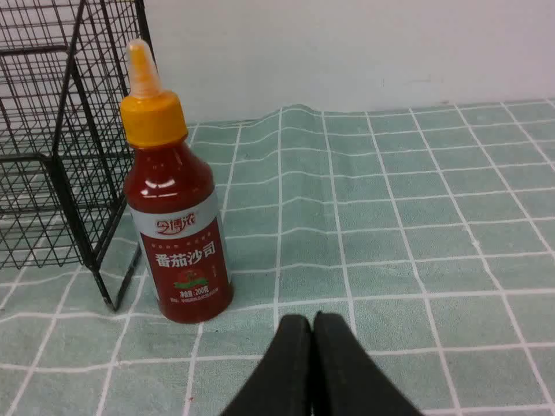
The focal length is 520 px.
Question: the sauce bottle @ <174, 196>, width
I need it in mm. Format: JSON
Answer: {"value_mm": 49}

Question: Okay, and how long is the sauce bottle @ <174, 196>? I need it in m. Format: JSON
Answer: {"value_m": 0.17}

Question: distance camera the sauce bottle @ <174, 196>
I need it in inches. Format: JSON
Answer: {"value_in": 11}

